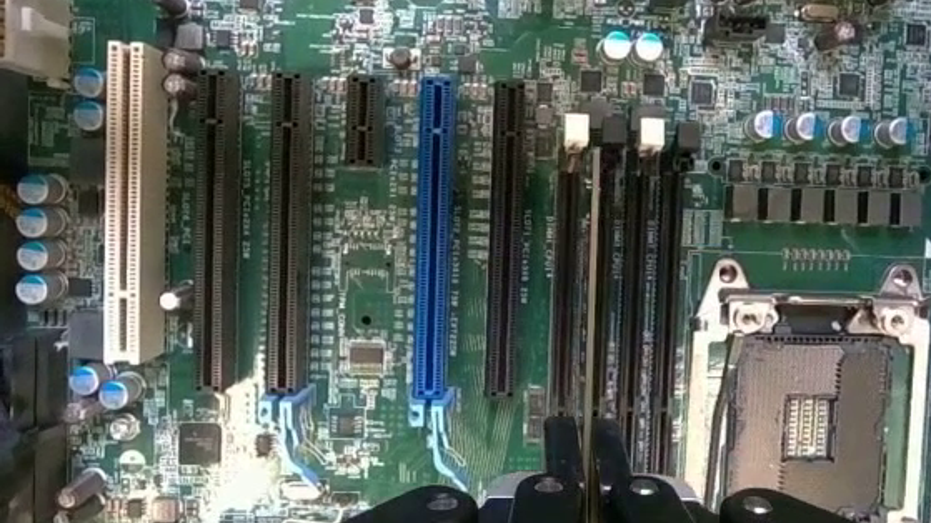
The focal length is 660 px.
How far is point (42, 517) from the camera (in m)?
0.18
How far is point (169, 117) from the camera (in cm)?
18.5
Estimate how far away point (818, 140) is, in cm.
19.9
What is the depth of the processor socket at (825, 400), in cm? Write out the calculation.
True size ≈ 7.7 cm
Edge pixels: (688, 396), (926, 403)
Size in the image = √((926 - 688)² + (403 - 396)²) = 238 px
Distance = focal length × true size / size in the image = 660 × 7.7 / 238 = 21.4 cm
